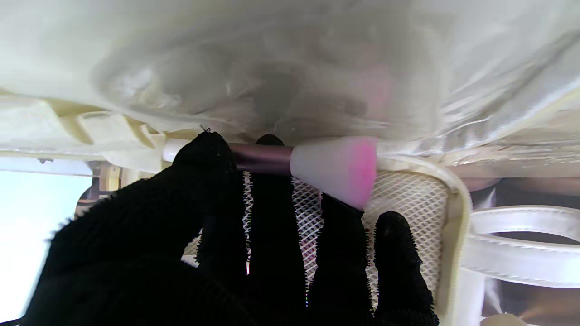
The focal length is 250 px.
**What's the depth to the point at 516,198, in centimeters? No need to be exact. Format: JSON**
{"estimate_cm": 39}

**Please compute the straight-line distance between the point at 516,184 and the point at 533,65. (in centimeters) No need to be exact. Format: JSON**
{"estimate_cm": 45}

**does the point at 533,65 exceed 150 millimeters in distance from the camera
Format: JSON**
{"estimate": false}

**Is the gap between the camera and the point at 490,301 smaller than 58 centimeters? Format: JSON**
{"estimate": true}

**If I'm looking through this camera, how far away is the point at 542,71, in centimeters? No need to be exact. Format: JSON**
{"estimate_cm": 7}

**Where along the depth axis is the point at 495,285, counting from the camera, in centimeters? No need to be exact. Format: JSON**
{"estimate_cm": 38}

